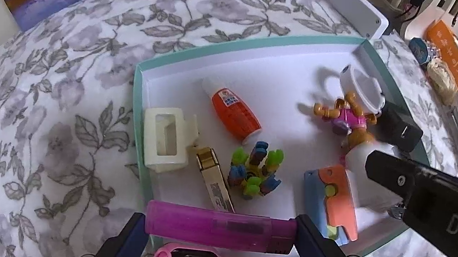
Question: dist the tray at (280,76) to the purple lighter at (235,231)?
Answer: 18.0 cm

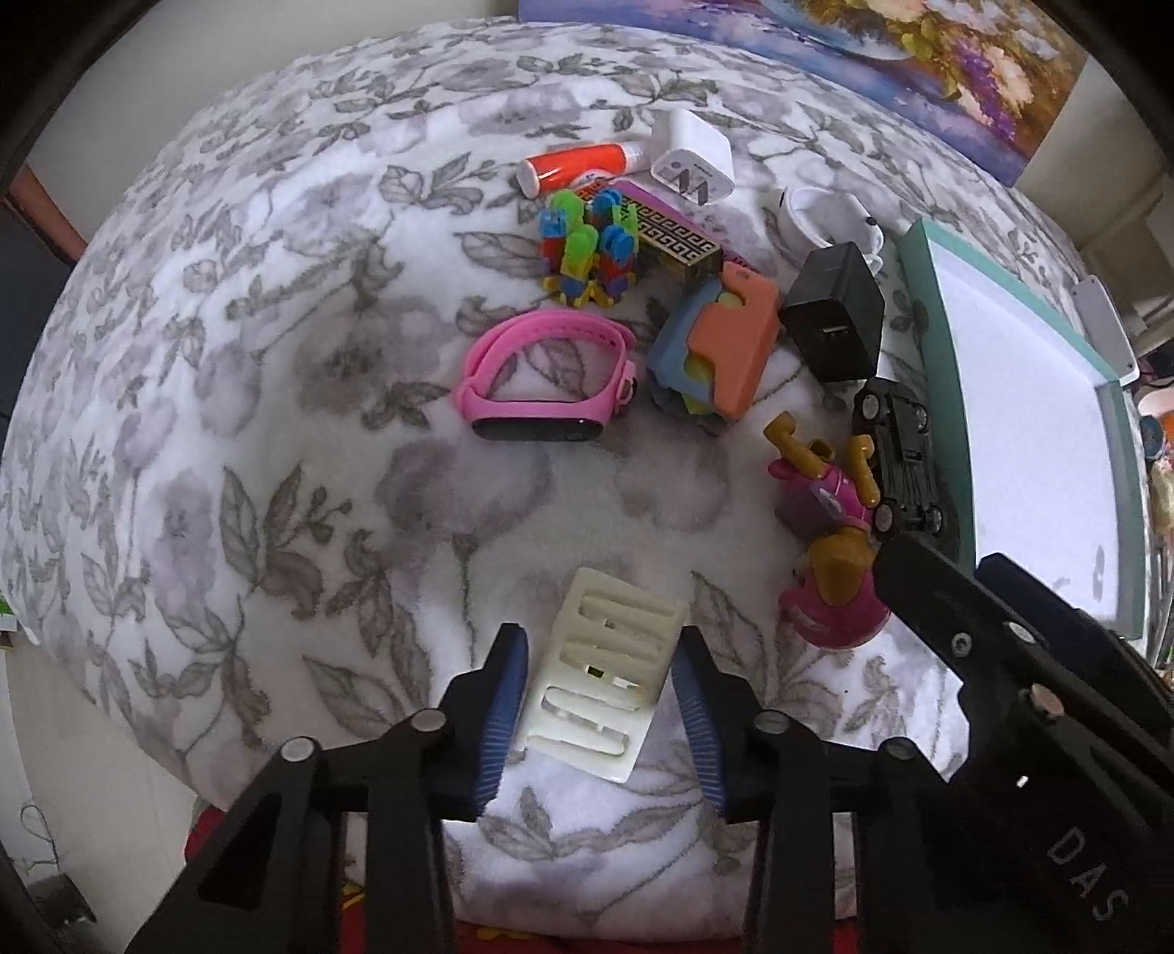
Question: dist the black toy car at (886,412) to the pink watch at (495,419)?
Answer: 14.5 cm

